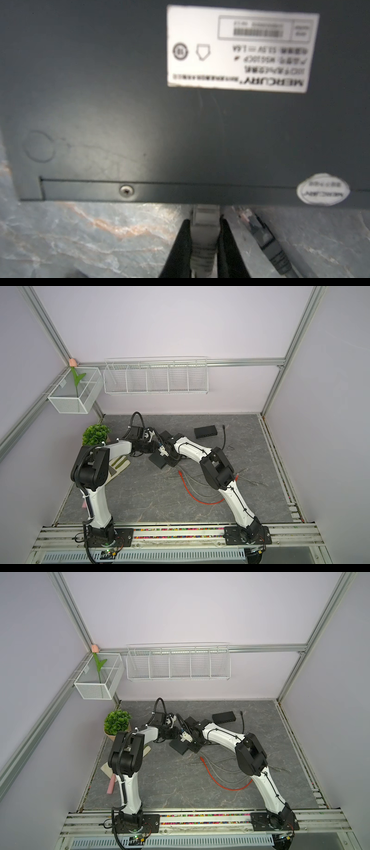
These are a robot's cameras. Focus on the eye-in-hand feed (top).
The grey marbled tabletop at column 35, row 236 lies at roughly 11.4 cm from the camera.
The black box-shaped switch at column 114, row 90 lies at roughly 6.0 cm from the camera.
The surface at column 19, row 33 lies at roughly 5.8 cm from the camera.
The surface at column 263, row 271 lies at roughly 10.8 cm from the camera.
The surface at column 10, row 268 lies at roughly 12.3 cm from the camera.
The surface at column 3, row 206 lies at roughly 11.0 cm from the camera.
